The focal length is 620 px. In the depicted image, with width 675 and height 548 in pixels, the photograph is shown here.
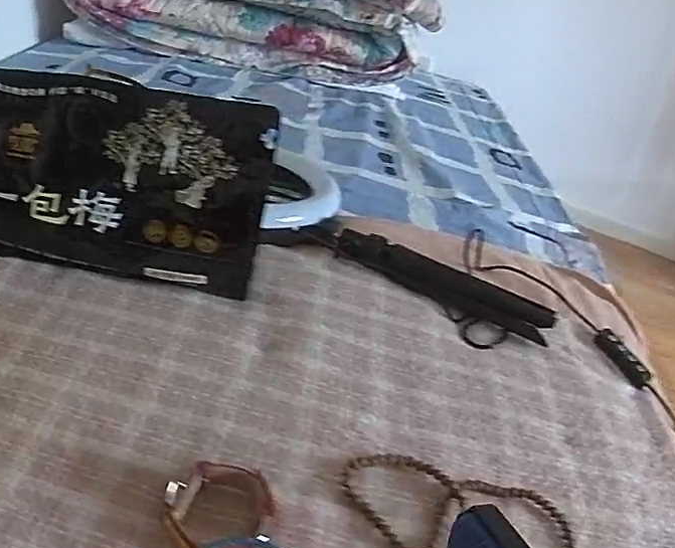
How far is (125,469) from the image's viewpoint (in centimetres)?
30.8

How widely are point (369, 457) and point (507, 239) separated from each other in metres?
0.456

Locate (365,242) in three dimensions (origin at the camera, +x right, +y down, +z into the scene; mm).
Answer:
(26, -28, 557)

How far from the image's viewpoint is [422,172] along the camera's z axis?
87.1 centimetres

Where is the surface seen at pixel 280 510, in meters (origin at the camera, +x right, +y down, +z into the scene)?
(-0.027, 0.125, 0.313)

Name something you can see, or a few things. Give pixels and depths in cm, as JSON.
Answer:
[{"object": "watch", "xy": [217, 502], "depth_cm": 30.7}]

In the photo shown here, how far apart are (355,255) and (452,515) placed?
27.3 centimetres

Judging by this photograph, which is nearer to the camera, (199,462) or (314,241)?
(199,462)

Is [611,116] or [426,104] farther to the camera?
[611,116]

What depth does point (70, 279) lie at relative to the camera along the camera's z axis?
437 mm

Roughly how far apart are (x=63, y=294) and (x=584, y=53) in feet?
5.208

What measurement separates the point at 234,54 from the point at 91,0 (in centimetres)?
29.9

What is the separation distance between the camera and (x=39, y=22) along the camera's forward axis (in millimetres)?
1097

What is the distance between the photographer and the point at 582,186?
1752 millimetres

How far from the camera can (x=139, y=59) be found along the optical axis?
1.060m

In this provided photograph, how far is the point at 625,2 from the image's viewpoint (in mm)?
1476

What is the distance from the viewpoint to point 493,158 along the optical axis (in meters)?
1.052

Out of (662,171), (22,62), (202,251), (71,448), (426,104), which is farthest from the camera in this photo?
(662,171)
